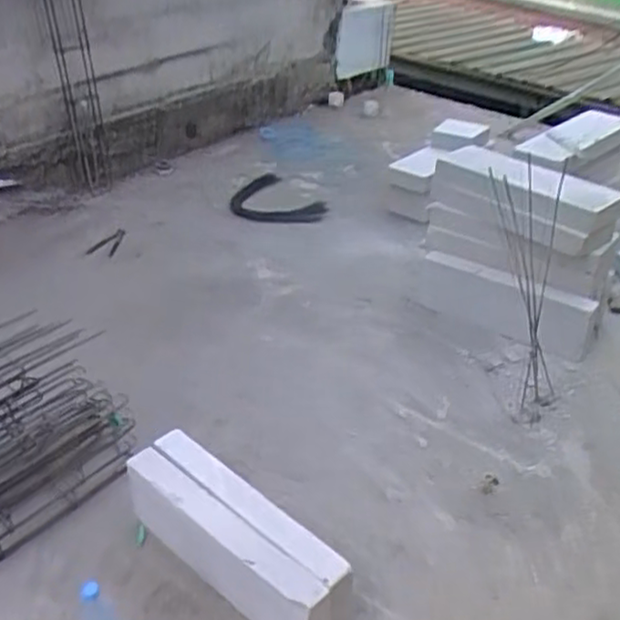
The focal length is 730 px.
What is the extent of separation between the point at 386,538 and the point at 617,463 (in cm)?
79.1

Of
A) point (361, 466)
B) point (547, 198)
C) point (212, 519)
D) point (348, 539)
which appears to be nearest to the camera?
point (212, 519)

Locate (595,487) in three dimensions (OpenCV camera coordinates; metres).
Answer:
(0.809, 0.502, 2.038)

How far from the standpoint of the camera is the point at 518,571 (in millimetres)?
1764

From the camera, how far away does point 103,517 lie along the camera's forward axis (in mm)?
1845

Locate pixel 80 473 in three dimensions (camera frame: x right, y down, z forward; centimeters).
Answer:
(-60.9, 43.5, 193.4)

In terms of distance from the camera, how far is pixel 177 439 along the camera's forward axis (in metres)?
1.83

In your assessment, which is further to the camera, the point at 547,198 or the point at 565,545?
the point at 547,198

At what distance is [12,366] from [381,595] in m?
1.10

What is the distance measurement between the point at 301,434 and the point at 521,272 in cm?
94.1

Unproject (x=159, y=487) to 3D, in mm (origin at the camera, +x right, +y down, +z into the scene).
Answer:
(-358, 421, 1723)

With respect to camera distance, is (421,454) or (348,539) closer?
(348,539)

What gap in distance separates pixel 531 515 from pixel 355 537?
0.48 metres

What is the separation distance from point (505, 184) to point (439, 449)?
94.9cm

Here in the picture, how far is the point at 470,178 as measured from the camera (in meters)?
2.84

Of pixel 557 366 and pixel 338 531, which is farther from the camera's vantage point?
pixel 557 366

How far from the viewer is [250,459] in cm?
206.8

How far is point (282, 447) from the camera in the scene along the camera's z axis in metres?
2.10

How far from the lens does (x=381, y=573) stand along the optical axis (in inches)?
68.55

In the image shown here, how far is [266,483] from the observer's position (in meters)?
1.99

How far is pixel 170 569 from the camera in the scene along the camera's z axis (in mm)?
1730

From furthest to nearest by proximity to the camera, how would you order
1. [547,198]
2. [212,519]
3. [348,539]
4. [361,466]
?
[547,198]
[361,466]
[348,539]
[212,519]

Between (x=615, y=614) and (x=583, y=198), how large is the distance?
4.417 feet
